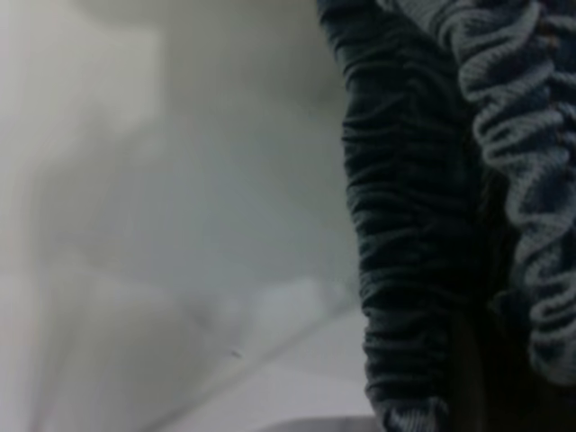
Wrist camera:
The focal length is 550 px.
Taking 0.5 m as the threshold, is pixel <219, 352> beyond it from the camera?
No
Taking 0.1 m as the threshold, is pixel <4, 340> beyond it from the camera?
Yes
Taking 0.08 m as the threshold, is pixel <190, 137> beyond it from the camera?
Yes
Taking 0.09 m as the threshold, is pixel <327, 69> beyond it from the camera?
Yes
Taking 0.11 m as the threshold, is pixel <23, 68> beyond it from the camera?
Yes
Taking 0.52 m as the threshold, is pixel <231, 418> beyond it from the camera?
No
